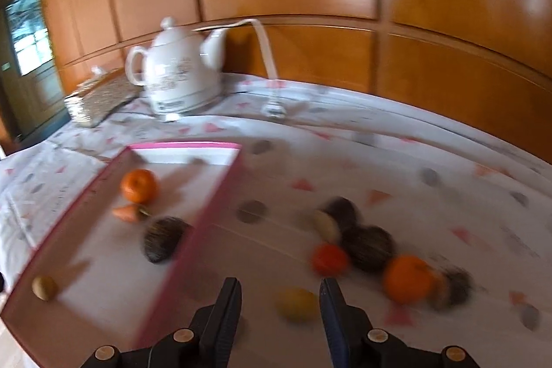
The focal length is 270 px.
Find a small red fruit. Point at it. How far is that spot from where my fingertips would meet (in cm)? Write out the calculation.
Where the fingertips would meet: pixel (282, 287), depth ≈ 12.9 cm
Small red fruit: pixel (329, 259), depth ≈ 20.2 cm
Ahead = object depth − fingertip depth = 20.2 − 12.9 = 7.3 cm
Right of the fingertips ≈ 3.7 cm
Down from the fingertips ≈ -0.1 cm
Distance = √(ahead² + right² + down²) = √(7.3² + 3.7² + (-0.1)²) = 8.2 cm
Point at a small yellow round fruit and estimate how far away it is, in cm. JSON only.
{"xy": [296, 303], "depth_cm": 17.9}
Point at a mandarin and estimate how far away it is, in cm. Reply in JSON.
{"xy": [408, 279], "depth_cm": 17.6}
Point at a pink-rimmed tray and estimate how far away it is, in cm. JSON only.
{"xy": [211, 209], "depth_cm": 24.3}
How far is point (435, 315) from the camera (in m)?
0.180
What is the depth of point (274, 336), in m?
0.179
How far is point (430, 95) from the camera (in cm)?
35.8
